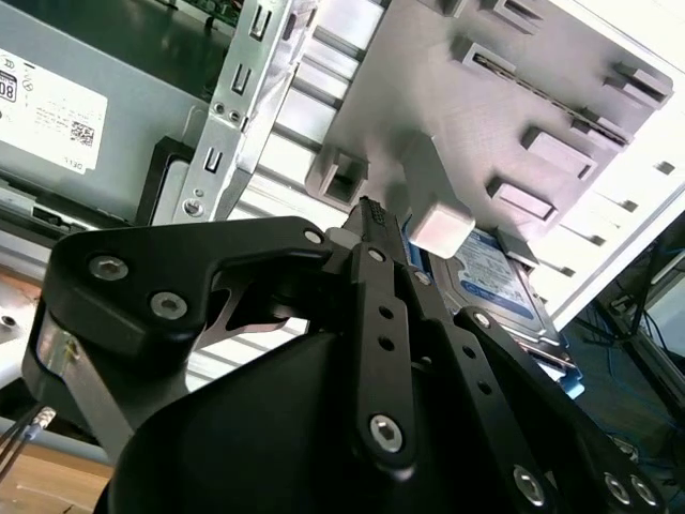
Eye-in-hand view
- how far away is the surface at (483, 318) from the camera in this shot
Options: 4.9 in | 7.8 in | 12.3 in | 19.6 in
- 4.9 in
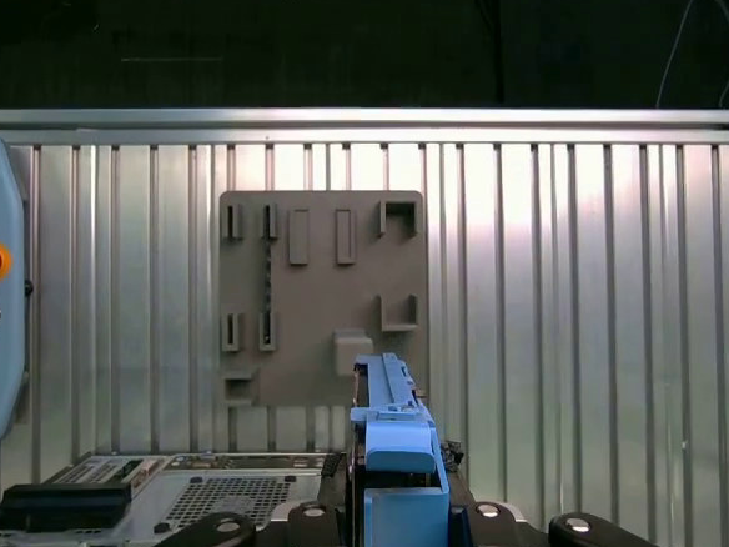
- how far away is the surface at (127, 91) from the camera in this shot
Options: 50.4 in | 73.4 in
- 50.4 in
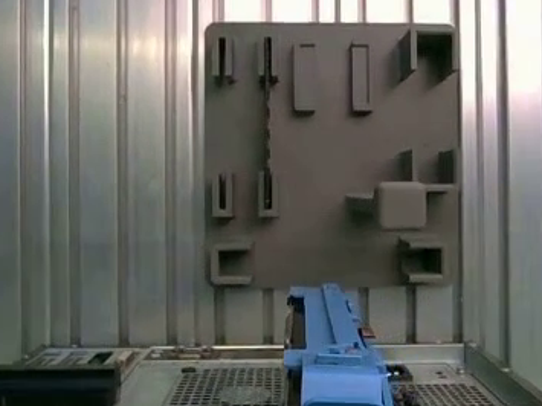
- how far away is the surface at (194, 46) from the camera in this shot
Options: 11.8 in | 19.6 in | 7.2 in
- 19.6 in
